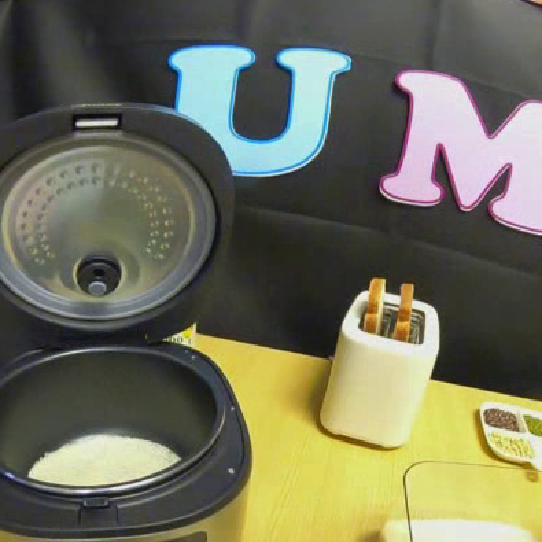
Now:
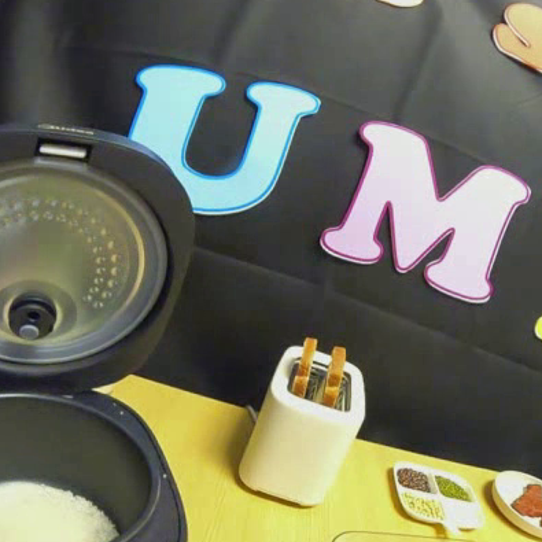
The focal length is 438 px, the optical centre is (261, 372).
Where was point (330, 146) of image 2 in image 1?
[370, 98]
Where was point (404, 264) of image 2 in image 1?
[466, 202]
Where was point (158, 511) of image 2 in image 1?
[222, 438]
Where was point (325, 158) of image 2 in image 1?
[369, 110]
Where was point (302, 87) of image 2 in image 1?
[329, 47]
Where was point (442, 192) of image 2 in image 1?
[491, 130]
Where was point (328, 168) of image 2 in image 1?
[374, 119]
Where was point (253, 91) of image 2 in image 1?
[282, 58]
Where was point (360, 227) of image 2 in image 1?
[416, 170]
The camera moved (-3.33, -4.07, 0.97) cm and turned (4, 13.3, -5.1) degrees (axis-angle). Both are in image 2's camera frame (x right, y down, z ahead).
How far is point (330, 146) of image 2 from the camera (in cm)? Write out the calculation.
Same point in image 1: (370, 98)
Lens distortion: too large to triangulate
Depth by eye ≈ 67.3 cm
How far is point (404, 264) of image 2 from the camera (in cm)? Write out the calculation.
Same point in image 1: (466, 202)
Lens distortion: too large to triangulate
Depth by eye ≈ 75.4 cm
